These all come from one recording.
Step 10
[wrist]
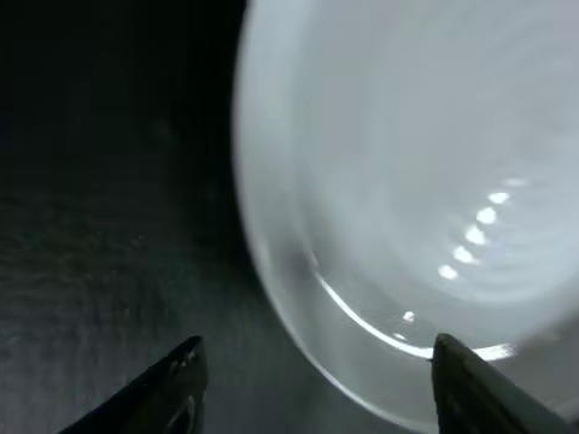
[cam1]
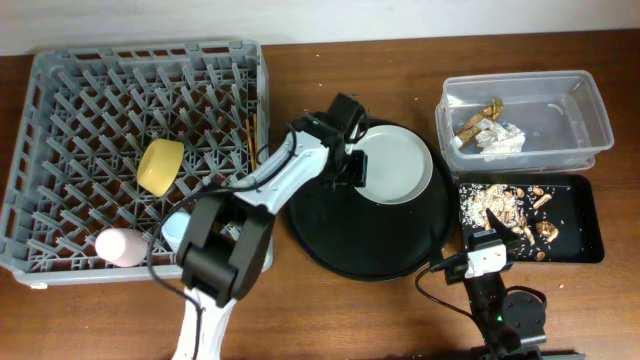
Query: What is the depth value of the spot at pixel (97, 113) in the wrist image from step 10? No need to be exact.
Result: ~9cm
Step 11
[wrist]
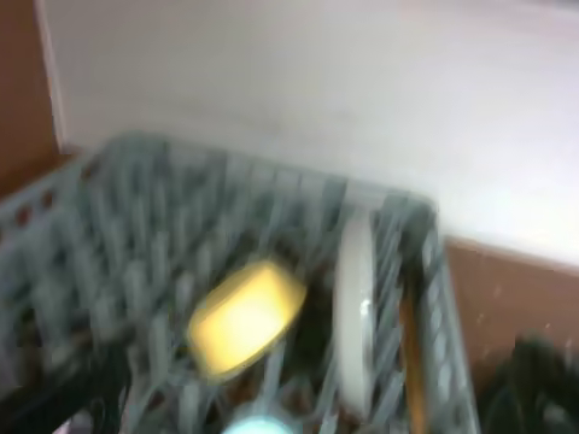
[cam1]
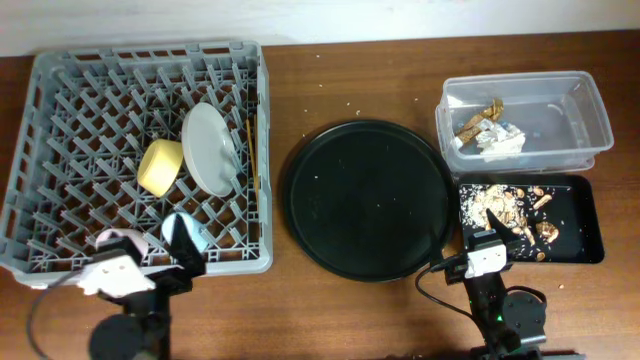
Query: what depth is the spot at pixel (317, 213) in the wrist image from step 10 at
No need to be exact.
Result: ~10cm
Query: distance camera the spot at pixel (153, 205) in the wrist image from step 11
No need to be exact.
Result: ~57cm
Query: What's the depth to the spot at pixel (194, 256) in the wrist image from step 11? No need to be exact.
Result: ~51cm
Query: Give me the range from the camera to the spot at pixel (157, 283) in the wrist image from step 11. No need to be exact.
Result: ~46cm
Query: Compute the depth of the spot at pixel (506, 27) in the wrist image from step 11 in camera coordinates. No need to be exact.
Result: ~50cm
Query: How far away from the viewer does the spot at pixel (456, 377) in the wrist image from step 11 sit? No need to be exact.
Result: ~32cm
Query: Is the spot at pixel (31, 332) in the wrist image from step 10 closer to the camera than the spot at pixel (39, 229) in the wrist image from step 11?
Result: yes
